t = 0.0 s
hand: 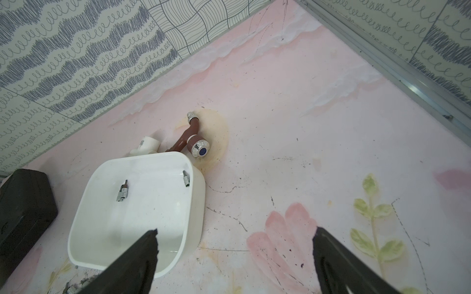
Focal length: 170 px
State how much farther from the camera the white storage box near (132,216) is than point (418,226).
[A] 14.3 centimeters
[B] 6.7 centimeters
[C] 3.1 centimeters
A
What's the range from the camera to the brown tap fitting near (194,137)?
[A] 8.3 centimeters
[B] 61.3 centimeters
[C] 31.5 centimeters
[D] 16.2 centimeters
C
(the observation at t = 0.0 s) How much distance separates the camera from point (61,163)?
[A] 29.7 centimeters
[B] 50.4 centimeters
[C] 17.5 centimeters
B
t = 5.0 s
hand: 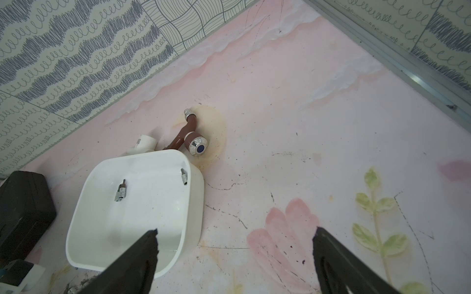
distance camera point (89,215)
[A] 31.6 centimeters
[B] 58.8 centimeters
A
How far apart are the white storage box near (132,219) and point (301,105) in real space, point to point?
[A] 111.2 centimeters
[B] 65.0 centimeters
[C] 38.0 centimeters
C
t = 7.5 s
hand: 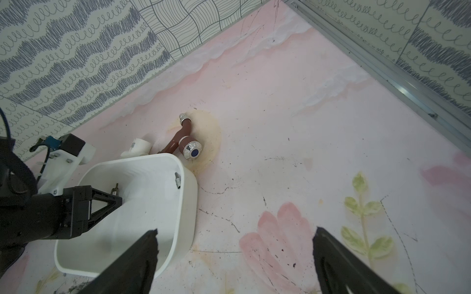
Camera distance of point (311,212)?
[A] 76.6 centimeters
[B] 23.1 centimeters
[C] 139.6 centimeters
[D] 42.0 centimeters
B
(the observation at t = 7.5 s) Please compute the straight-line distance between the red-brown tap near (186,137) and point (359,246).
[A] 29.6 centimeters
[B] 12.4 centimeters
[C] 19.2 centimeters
A
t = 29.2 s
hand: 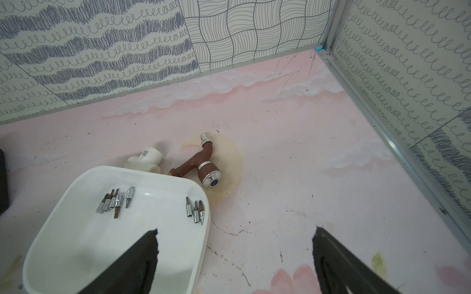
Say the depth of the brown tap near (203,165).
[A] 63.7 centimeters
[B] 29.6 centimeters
B
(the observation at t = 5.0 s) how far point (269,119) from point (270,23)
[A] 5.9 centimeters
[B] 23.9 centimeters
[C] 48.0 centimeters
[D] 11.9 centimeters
B
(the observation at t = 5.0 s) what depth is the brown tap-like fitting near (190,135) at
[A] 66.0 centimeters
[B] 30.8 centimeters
B
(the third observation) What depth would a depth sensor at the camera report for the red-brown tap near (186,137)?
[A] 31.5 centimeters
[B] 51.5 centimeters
A
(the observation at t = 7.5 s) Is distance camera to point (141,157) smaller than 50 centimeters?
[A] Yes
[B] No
A
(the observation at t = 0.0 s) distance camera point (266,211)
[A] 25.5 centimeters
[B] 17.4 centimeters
A
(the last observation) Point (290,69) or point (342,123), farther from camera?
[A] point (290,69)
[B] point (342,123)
A
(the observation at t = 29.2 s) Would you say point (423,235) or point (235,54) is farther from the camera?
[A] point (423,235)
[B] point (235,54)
B
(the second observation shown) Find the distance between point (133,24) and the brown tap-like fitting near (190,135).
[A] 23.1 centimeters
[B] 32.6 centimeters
B
